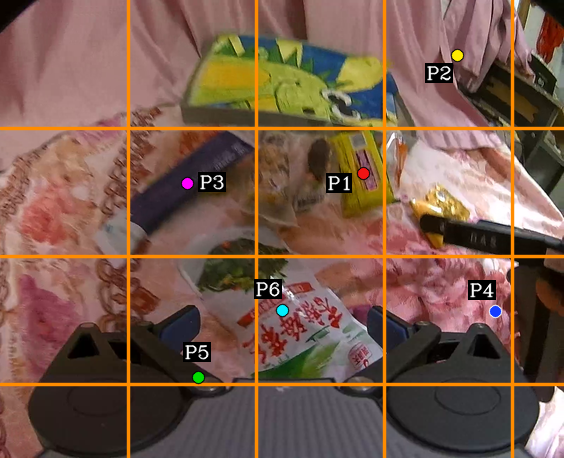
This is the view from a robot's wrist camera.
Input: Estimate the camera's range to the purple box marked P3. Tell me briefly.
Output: About 208 mm from the camera.
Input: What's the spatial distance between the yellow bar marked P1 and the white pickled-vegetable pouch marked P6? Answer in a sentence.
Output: The distance is about 174 mm.
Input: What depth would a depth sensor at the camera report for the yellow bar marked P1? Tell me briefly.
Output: About 256 mm from the camera.
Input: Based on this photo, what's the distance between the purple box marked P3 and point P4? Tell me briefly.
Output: Around 339 mm.
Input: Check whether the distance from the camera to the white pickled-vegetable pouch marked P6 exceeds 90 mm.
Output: yes
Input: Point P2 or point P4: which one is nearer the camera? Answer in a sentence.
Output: Point P4 is closer to the camera.
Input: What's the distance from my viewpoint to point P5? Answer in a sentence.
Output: It's roughly 62 mm from the lens.
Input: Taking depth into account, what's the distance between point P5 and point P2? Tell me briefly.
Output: About 950 mm.
